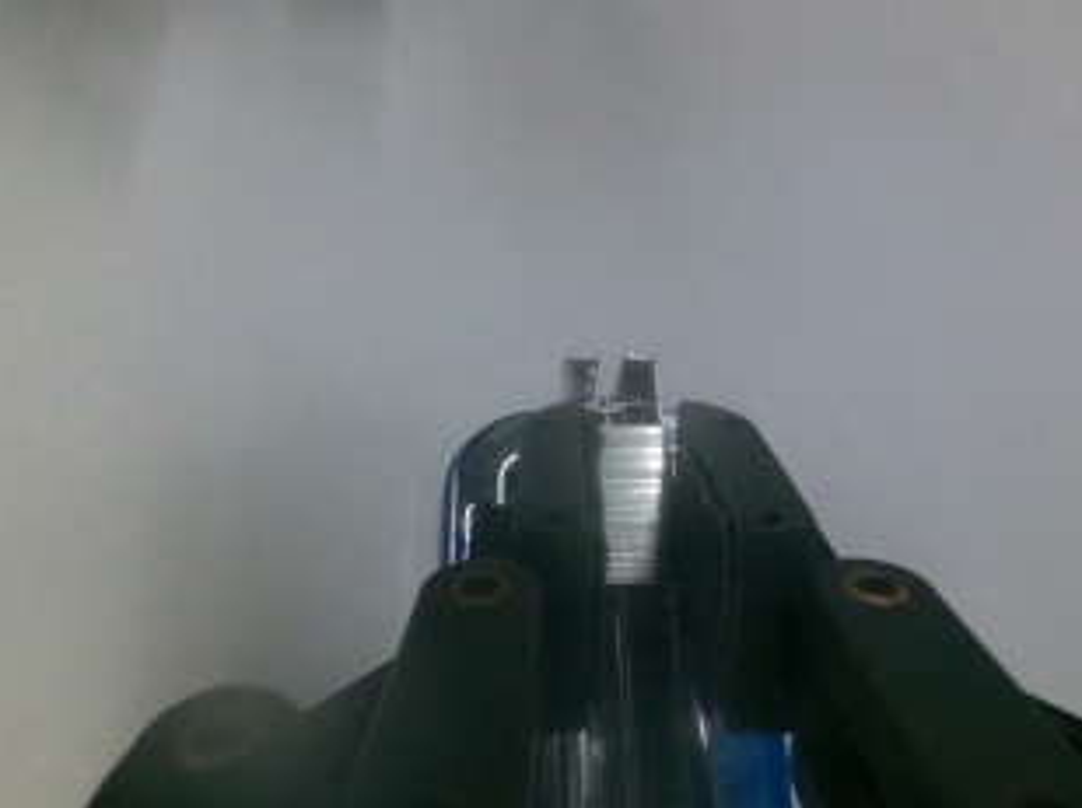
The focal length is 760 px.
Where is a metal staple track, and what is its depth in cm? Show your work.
Location: (628, 501)
Edges: (633, 424), (633, 582)
Size in the image = 582 - 424 = 158 px
True size ≈ 2.0 cm
Distance from the camera = focal length × true size / size in the image = 760 × 2.0 / 158 = 9.6 cm
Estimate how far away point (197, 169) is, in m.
0.193
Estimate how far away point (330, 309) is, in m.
0.173
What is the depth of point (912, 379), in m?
0.167
